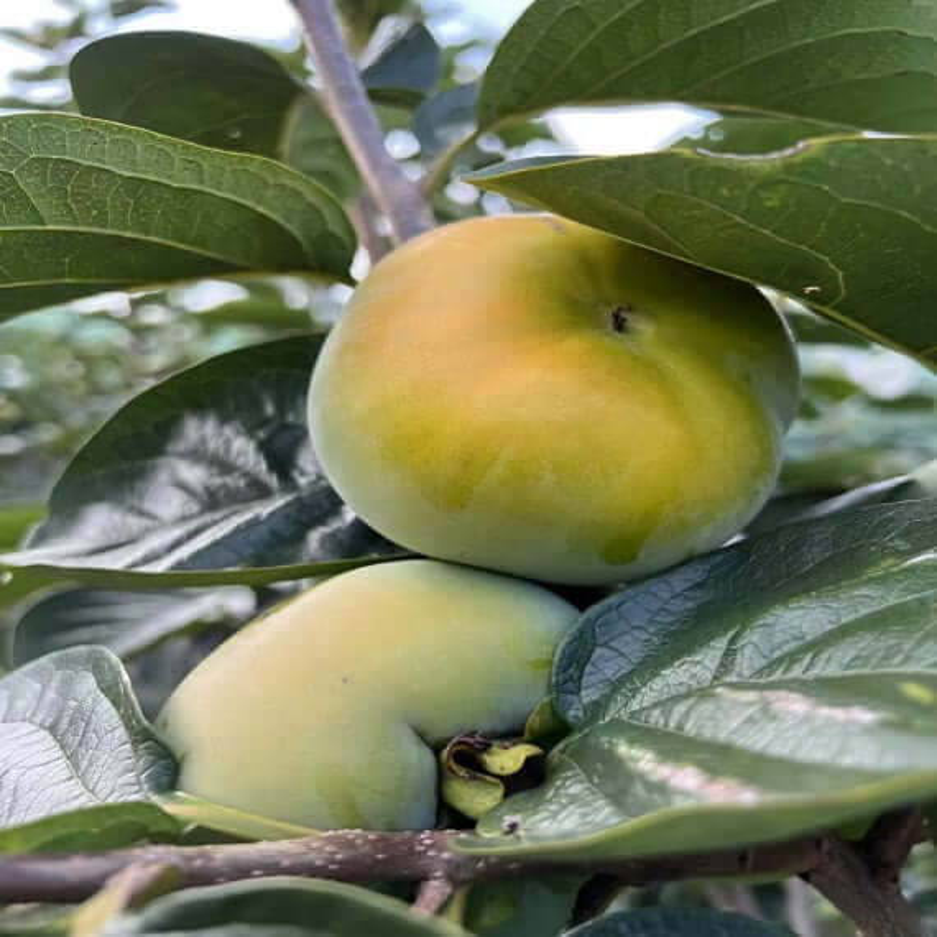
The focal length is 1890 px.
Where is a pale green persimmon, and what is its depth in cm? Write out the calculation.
Pixel: (553, 400)
Edge pixels: (313, 383), (793, 416)
Span in pixels = √((793 − 313)² + (416 − 383)²) = 481 px
True span ≈ 7.3 cm
Depth = focal length × true span ÷ span in pixels = 1890 × 7.3 ÷ 481 = 28.7 cm
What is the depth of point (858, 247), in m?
0.273
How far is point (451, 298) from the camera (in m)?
0.289
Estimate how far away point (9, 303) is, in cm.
33.5
